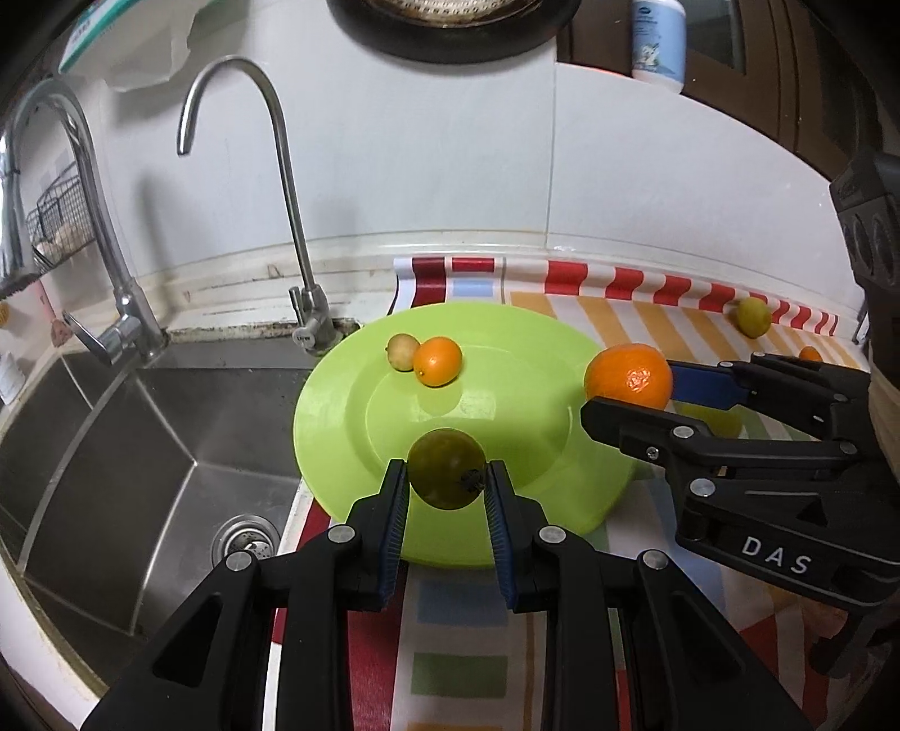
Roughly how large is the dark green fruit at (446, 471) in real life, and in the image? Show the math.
True size ≈ 2.8 cm
Opposite edges: (446, 428), (446, 509)
Apparent size = 509 − 428 = 81 px
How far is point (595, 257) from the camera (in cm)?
32.6
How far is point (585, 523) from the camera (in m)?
0.148
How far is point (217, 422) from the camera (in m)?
0.362
